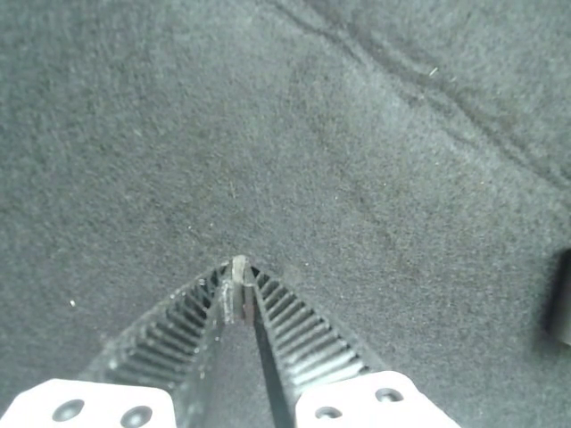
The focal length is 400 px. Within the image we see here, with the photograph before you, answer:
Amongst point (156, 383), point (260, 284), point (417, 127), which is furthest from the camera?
point (417, 127)

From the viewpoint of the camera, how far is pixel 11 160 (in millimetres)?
124

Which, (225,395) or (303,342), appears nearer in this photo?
(303,342)

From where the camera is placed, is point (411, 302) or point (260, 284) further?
point (411, 302)

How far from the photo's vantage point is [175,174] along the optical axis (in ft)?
0.42

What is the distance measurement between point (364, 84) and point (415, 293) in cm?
7.4

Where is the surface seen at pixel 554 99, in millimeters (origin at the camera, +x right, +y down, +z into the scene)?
(95, -40, 142)

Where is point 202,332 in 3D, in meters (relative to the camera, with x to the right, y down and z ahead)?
(-0.019, 0.028, 0.094)

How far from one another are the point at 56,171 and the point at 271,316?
8.2cm

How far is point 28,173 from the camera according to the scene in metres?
0.12

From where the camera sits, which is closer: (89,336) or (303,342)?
(303,342)

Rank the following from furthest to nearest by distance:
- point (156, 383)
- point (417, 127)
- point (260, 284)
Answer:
point (417, 127), point (260, 284), point (156, 383)

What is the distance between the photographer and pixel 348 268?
0.14 m

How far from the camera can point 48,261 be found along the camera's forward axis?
127 millimetres

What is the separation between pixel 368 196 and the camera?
13.7 cm

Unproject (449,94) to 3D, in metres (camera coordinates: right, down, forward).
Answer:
(0.056, -0.040, 0.138)

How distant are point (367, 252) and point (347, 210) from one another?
1.6 cm

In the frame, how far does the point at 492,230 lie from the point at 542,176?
2.6 cm

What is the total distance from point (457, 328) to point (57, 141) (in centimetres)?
14.6

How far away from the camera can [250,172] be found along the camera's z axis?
13.2 cm

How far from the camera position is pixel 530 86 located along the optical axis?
0.14m

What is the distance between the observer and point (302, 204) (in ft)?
0.44

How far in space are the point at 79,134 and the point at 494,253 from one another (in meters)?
0.14
